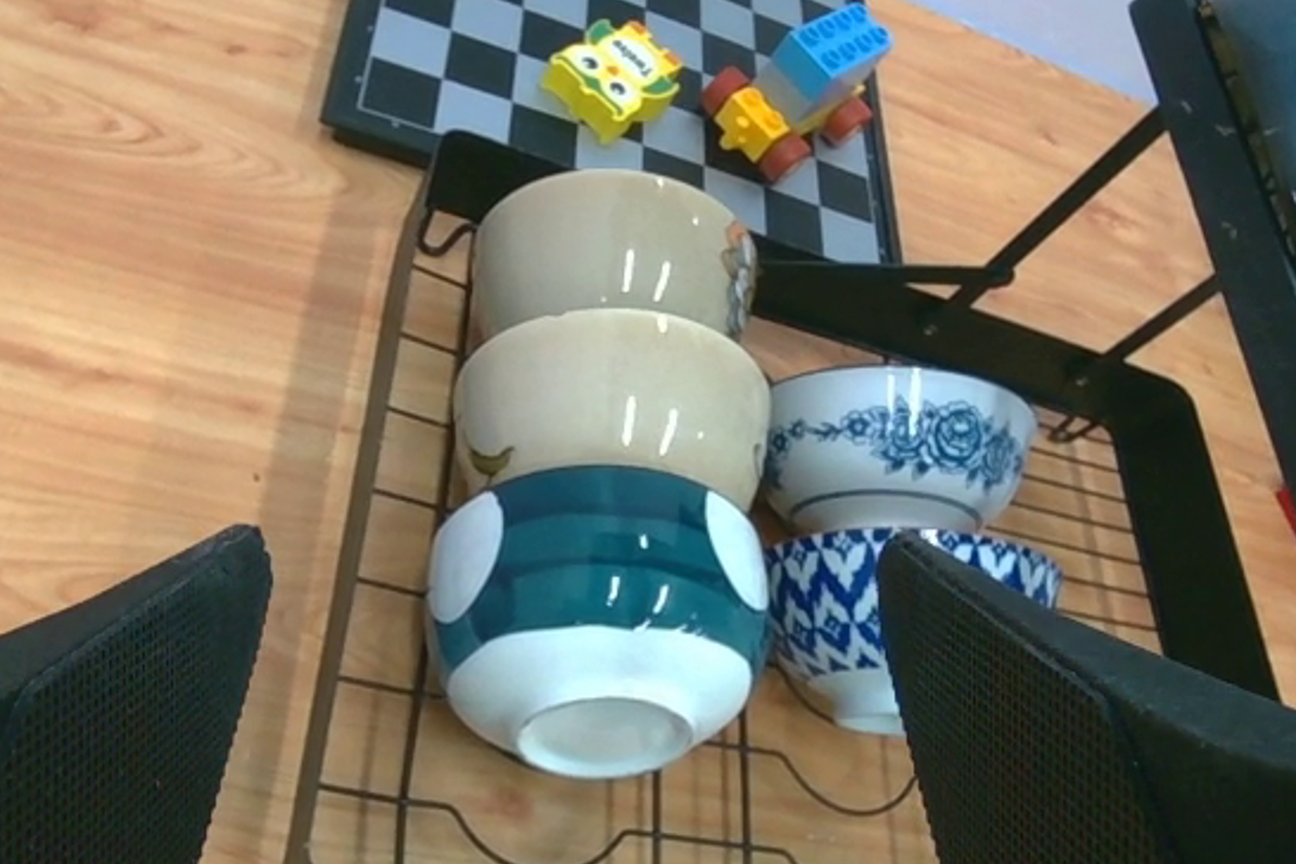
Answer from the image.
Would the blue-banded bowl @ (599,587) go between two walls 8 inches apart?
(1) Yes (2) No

(1)

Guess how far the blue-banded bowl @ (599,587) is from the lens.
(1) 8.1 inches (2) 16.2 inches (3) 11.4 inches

(3)

